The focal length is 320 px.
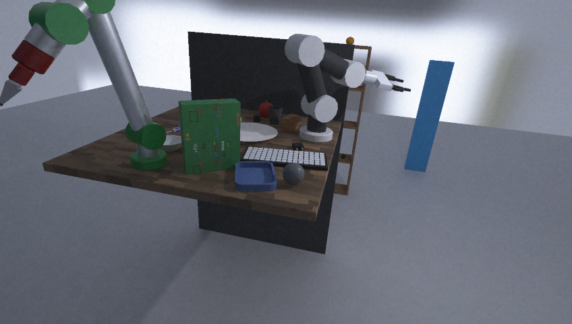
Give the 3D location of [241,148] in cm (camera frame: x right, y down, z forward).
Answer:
(-16.9, -5.0, 120.6)

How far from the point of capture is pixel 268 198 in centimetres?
88.3

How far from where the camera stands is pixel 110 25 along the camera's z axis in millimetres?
792

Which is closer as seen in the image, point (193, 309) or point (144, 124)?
point (144, 124)

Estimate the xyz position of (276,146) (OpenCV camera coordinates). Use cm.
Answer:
(-3.6, -6.3, 125.6)

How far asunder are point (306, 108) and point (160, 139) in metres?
0.603

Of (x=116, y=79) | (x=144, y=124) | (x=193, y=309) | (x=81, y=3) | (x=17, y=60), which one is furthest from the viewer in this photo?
(x=193, y=309)

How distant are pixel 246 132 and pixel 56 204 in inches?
75.58

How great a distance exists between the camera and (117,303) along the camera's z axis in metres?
1.613

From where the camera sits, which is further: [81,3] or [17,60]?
[81,3]

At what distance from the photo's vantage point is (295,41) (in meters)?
1.158

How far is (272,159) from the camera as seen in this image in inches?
42.84

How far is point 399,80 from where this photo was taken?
1514mm

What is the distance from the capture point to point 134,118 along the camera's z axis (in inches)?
36.39

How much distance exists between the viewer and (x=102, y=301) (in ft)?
5.308

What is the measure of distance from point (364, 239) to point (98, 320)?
1639mm

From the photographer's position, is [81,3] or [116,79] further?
[116,79]

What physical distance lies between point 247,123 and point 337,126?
44.4 cm

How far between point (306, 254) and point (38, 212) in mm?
1948

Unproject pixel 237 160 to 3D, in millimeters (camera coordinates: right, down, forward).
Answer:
(-159, -3, 1038)

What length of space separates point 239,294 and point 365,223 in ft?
3.724

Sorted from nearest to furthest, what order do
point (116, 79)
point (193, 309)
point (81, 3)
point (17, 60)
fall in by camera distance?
point (17, 60), point (81, 3), point (116, 79), point (193, 309)

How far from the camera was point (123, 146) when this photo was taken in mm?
1158
